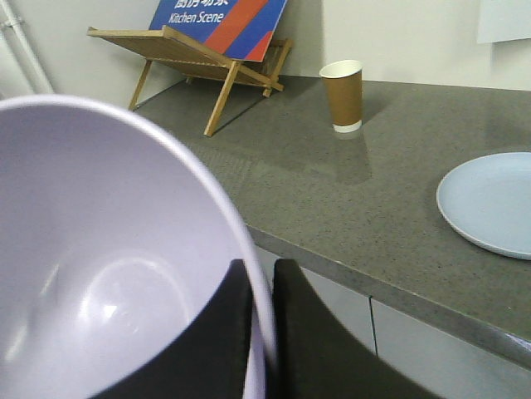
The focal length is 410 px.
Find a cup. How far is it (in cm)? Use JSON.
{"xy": [344, 95], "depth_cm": 83.7}
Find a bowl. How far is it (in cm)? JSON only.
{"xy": [100, 265], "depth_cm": 16.4}
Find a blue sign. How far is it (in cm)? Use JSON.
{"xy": [221, 16], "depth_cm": 110.7}
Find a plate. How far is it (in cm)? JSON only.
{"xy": [490, 204], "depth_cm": 59.9}
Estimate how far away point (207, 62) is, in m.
1.069
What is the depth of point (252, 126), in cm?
103.1
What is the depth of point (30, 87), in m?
1.138
